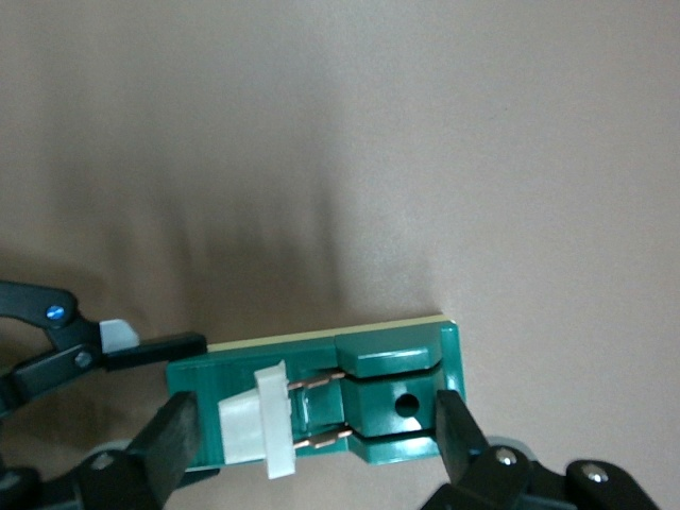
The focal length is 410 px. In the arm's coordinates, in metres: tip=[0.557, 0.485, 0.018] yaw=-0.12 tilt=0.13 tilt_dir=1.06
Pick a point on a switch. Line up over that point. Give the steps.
Switch: at (398, 398)
Where the gripper would land: (315, 406)
Gap right in the picture ~ 0.030 m
Gap up in the picture ~ 0.007 m
Picture right, in the arm's axes = (cos(yaw), sin(yaw)) = (cos(-0.12), sin(-0.12)) = (0.993, -0.120)
Picture up, in the arm's axes = (-sin(yaw), cos(yaw)) = (0.120, 0.993)
Move = gap right * picture right + gap up * picture up = 0.030 * (0.993, -0.120) + 0.007 * (0.120, 0.993) = (0.031, 0.003) m
Target = tip + move = (0.557, 0.485) + (0.031, 0.003) = (0.588, 0.488) m
Length of the move = sqrt(0.031**2 + 0.003**2) = 0.031 m
Lined up before the move (within 0.02 m)? 0.031 >= 0.02, so no
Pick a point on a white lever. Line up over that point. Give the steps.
White lever: at (260, 426)
Where the gripper would land: (315, 406)
Gap right in the picture ~ -0.020 m
Gap up in the picture ~ -0.001 m
Picture right, in the arm's axes = (cos(yaw), sin(yaw)) = (cos(-0.12), sin(-0.12)) = (0.993, -0.120)
Picture up, in the arm's axes = (-sin(yaw), cos(yaw)) = (0.120, 0.993)
Move = gap right * picture right + gap up * picture up = -0.020 * (0.993, -0.120) + (-0.001) * (0.120, 0.993) = (-0.020, 0.001) m
Target = tip + move = (0.557, 0.485) + (-0.020, 0.001) = (0.537, 0.486) m
Length of the move = sqrt((-0.020)**2 + 0.001**2) = 0.02002 m
Lined up before the move (within 0.02 m)? 0.02002 >= 0.02, so no
